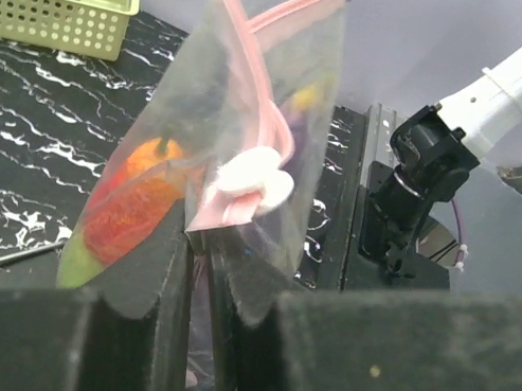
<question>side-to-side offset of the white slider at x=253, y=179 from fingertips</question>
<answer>0.013 m to the right.</answer>
